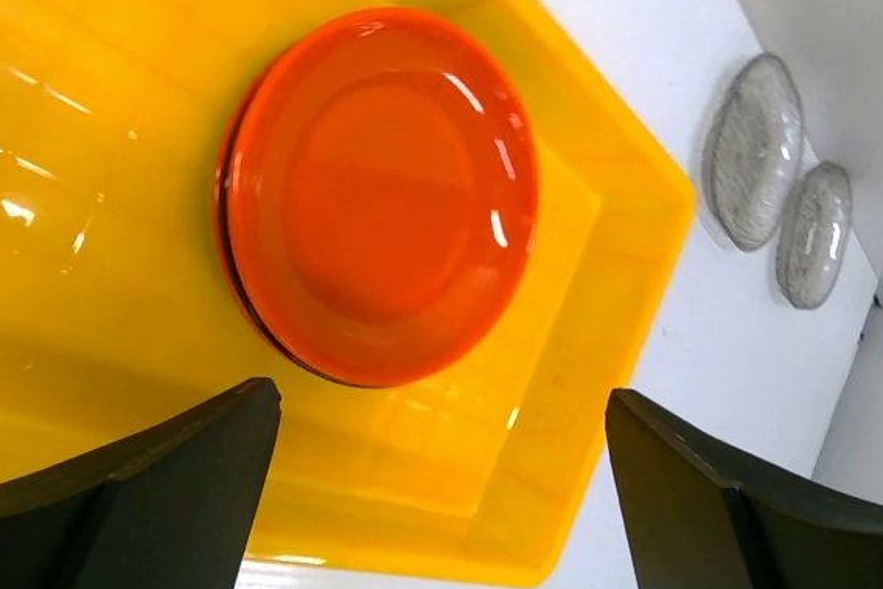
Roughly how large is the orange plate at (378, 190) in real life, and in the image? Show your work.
Actual span ≈ 14.8 cm
Edge pixels: (372, 10), (388, 385)
Span in pixels = √((388 - 372)² + (385 - 10)²) = 375 px
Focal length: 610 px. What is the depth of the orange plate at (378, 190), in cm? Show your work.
Depth = focal length · actual span / span in pixels = 610 · 14.8 / 375 = 24.1 cm
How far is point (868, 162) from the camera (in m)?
0.572
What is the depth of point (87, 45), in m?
0.203
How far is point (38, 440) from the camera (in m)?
0.214
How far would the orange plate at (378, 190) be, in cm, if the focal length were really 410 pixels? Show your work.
Depth = focal length · actual span / span in pixels = 410 · 14.8 / 375 = 16.2 cm
